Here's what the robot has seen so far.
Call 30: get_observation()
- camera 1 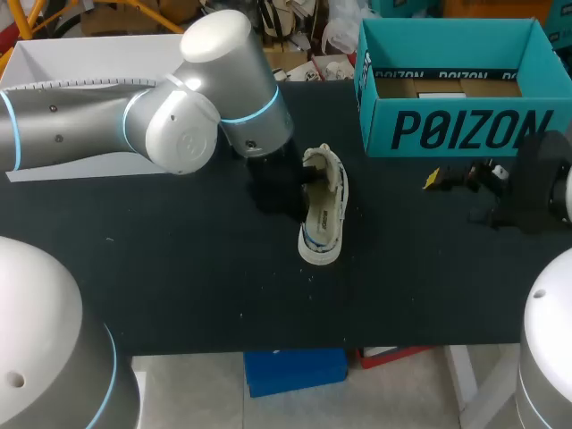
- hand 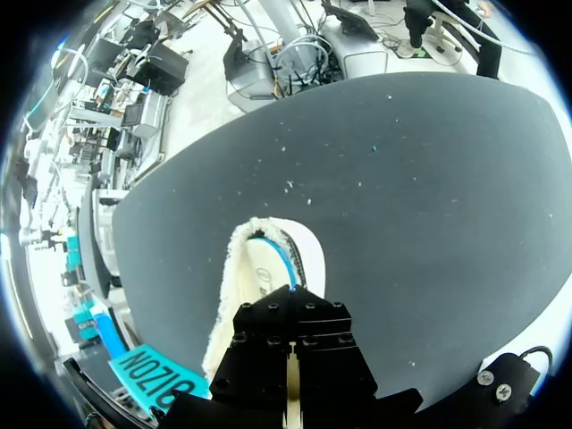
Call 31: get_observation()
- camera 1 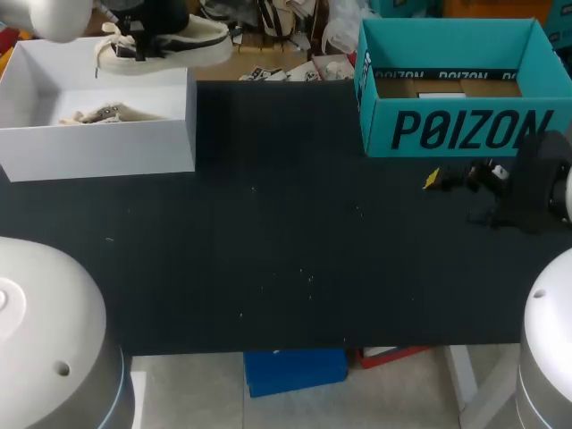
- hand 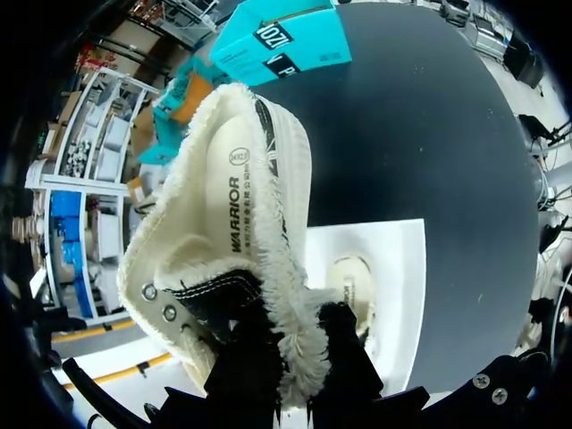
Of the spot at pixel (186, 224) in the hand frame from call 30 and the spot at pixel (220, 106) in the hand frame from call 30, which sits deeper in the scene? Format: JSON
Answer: {"estimate": "spot at pixel (220, 106) in the hand frame from call 30"}
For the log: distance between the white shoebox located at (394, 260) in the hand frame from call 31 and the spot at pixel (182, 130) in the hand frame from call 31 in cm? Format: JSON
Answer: {"estimate_cm": 174.6}
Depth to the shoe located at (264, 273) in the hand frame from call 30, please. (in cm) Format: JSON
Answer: {"estimate_cm": 14.0}
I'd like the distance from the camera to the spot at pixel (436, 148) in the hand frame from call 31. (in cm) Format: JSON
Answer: {"estimate_cm": 23.9}
